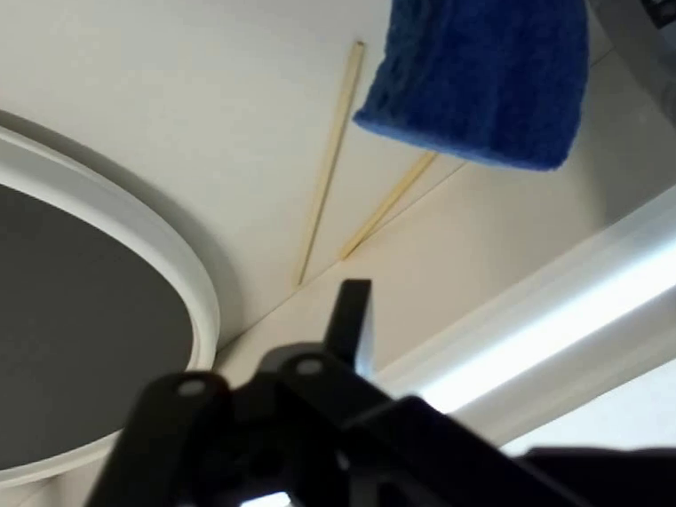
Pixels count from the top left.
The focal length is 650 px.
Compared with the spot at pixel column 45, row 505, is the spot at pixel column 598, row 157 closer to the camera?
Yep
Does the spot at pixel column 588, row 371 fall at a range of less than 800 mm from the camera?
Yep
Figure out whether the spot at pixel column 107, row 423 or the spot at pixel column 550, row 415 is nearer the camera.
Closer: the spot at pixel column 550, row 415
Identify the one closer to the camera: the spot at pixel column 389, row 274 or the spot at pixel column 247, row 421.
Looks like the spot at pixel column 247, row 421.
Find the real distance, not the image one, between the spot at pixel column 588, row 371 and the spot at pixel column 107, row 423. A rough figure will do.
That's roughly 409 mm.
